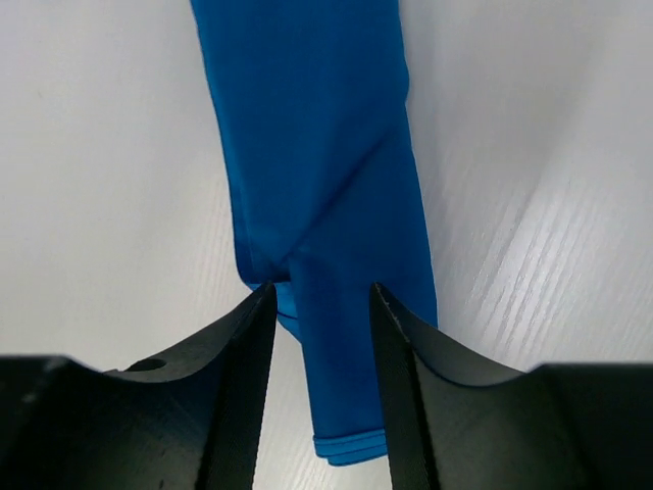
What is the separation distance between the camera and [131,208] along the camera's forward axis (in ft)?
0.768

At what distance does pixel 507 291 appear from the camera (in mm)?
190

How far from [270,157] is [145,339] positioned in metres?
0.152

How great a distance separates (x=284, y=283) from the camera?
7.18 inches

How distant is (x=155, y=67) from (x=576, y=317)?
0.248 meters

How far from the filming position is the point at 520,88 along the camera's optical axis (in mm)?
173

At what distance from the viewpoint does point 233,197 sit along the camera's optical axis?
0.193 m

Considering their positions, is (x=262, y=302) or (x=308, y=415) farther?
(x=308, y=415)

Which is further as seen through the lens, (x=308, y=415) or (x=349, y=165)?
(x=308, y=415)

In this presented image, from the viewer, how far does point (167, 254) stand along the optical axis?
0.233 m

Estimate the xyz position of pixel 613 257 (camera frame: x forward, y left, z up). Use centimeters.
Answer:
(17.7, -12.7, -0.6)

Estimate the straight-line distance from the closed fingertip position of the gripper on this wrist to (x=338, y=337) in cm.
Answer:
3.3

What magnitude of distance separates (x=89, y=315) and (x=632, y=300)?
0.991 feet

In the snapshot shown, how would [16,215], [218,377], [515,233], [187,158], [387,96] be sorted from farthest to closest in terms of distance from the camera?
[16,215], [187,158], [515,233], [387,96], [218,377]

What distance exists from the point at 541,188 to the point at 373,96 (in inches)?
3.39

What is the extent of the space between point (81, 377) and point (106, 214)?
23.2 centimetres

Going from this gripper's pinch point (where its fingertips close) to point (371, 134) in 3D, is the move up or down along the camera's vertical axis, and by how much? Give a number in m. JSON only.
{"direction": "up", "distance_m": 0.064}

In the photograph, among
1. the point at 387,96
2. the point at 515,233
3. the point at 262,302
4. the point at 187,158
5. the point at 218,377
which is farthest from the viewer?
the point at 187,158

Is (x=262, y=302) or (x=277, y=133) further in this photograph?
(x=277, y=133)

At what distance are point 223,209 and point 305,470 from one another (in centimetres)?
16.1

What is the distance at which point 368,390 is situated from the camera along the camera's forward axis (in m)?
0.171

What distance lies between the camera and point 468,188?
0.186 meters

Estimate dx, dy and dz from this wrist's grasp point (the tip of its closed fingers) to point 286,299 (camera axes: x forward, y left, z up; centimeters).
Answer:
(3.4, 1.7, -0.7)

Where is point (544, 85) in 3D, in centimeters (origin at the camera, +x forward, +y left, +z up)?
(17.1, -9.3, 6.9)

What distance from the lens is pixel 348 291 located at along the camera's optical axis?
17.4 centimetres

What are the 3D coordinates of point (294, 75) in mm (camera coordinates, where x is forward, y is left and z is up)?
(162, 14, 69)

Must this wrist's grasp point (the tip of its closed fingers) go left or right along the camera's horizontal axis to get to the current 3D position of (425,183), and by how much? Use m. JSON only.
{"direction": "right", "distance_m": 0.049}
